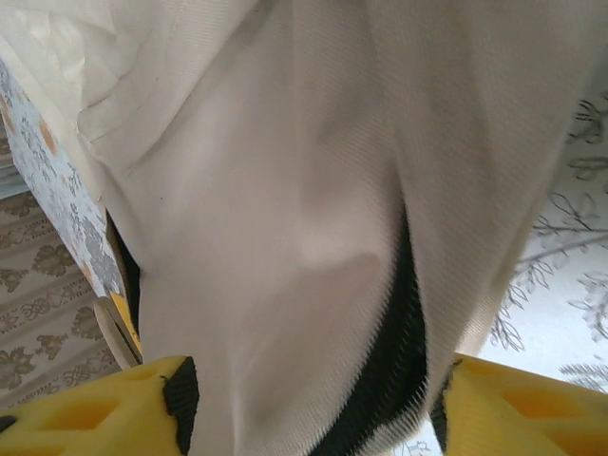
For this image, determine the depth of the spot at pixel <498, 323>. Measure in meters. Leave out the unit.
0.130

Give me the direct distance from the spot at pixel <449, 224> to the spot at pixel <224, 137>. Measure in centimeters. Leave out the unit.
11.7

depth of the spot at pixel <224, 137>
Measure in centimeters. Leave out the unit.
17.3

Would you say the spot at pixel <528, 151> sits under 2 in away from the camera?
No.

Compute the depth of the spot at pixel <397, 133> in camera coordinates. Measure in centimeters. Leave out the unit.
9.9

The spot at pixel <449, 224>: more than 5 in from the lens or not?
No.

